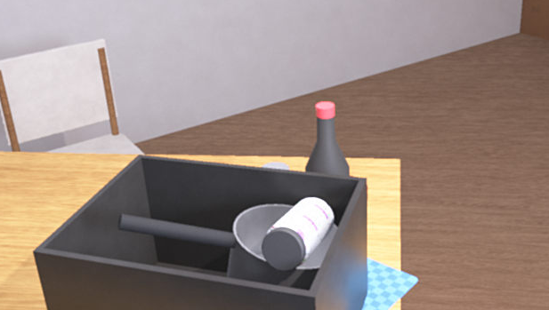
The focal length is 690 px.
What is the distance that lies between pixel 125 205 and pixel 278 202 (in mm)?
255

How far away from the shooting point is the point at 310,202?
103.4 centimetres

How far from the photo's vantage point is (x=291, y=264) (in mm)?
928

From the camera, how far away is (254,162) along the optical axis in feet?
5.36

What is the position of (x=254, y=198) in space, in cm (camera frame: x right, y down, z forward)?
(-3.4, 7.2, 115.2)

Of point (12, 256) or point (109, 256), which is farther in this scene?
point (12, 256)

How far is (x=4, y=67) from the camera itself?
244.1 cm

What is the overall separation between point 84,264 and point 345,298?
36.6 cm

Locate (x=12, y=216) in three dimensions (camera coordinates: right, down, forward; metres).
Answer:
(-0.556, 0.131, 1.475)

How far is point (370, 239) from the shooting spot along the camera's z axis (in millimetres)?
1318

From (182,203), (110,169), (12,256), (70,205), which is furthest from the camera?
(110,169)

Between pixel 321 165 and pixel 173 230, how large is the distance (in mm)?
300

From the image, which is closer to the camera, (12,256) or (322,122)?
(322,122)

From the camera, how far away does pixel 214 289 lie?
0.87m

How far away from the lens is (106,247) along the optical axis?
3.645 ft

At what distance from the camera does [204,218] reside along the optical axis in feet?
3.95

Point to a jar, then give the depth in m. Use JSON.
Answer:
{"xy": [297, 234], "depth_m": 0.924}

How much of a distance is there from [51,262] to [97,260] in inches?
2.97
